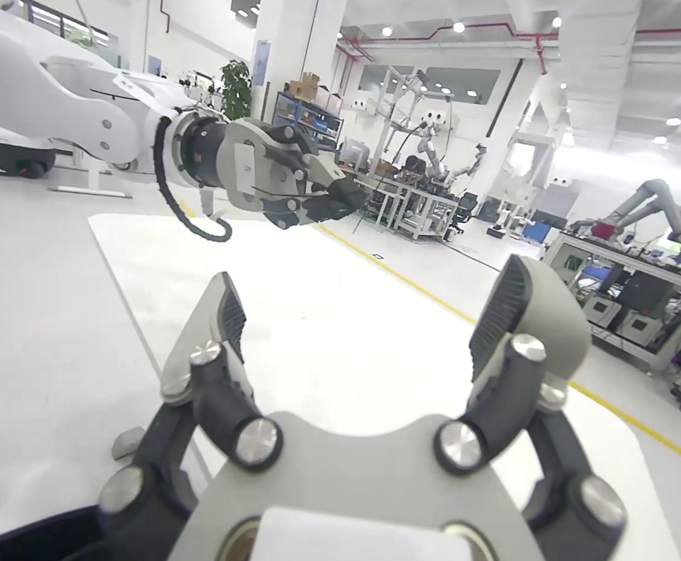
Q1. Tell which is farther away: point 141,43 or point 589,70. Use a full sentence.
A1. Ranking point 141,43 and point 589,70 by depth, the farther comes out as point 141,43.

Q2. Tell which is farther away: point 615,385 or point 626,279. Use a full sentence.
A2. Ranking point 615,385 and point 626,279 by depth, the farther comes out as point 626,279.

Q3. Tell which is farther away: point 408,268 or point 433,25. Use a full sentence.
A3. Ranking point 408,268 and point 433,25 by depth, the farther comes out as point 433,25.

